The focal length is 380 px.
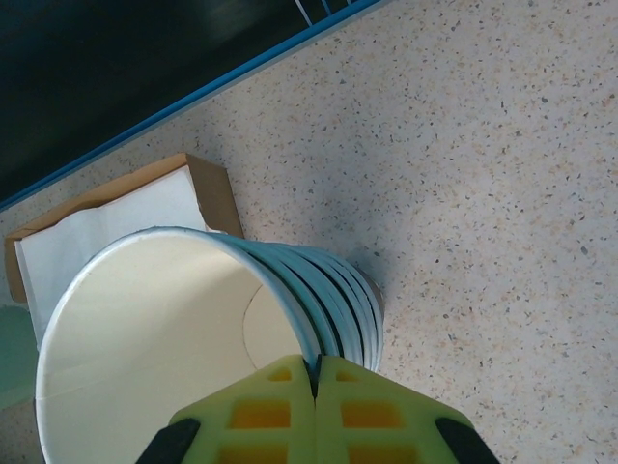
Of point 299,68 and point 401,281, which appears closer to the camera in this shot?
point 401,281

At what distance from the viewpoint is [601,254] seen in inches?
9.58

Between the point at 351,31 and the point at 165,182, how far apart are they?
19.3 cm

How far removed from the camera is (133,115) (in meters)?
0.374

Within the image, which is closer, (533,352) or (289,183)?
(533,352)

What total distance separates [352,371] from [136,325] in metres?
0.093

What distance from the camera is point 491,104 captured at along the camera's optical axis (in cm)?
26.8

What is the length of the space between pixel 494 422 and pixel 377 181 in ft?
0.624

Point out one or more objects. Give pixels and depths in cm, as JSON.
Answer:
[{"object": "top cup", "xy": [145, 319], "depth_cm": 14.1}]

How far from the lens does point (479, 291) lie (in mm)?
266

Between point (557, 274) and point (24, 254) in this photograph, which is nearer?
point (557, 274)

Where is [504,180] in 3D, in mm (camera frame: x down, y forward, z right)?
(-39, 263, 136)

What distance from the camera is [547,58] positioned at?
0.847 ft

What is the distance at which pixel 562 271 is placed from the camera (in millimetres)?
250

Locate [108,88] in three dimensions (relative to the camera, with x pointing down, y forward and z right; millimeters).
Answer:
(-129, 329, -177)

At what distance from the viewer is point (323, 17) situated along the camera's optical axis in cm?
31.8

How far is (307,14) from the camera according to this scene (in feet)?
1.029

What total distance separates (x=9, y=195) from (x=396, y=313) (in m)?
0.454
